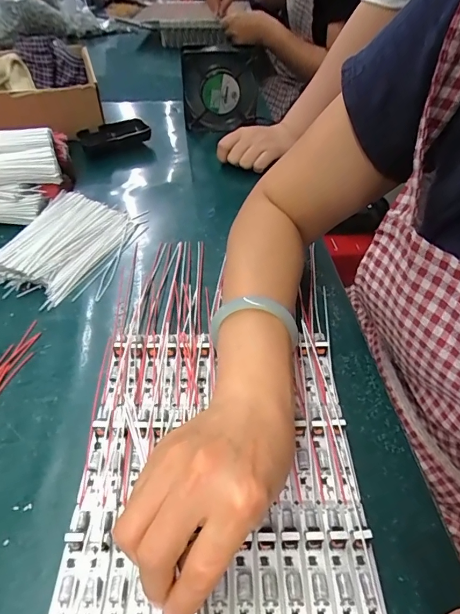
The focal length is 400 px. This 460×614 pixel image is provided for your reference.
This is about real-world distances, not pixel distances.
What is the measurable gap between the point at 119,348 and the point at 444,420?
26.3 cm

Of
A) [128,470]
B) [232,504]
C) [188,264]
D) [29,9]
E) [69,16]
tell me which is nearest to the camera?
[232,504]

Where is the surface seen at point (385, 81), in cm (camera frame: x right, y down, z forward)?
(10.3, -14.9, 26.5)

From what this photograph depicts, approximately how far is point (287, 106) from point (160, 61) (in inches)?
13.28

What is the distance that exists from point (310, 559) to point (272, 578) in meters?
0.03

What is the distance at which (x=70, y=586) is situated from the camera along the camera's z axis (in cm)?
23.3

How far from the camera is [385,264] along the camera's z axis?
285 millimetres

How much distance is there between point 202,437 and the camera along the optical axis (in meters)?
0.22

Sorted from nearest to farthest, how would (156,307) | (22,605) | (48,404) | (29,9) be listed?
(22,605) < (48,404) < (156,307) < (29,9)

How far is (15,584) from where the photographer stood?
0.24 meters

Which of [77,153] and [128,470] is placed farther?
[77,153]

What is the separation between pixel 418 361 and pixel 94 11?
124.5cm

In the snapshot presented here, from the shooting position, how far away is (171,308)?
39.6 centimetres

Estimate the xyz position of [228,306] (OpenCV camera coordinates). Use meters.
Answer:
(-0.001, -0.001, 0.304)

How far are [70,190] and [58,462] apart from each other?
1.153 feet

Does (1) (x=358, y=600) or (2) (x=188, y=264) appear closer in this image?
(1) (x=358, y=600)

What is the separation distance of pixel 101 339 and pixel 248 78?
0.47m

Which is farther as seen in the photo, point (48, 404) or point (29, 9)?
point (29, 9)

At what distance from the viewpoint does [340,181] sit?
33.5 centimetres

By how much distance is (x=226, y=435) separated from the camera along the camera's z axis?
0.732 ft

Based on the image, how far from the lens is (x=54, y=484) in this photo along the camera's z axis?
0.925 feet

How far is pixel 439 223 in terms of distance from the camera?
25.3 cm

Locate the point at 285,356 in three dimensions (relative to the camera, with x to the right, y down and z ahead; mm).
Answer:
(39, 35, 282)
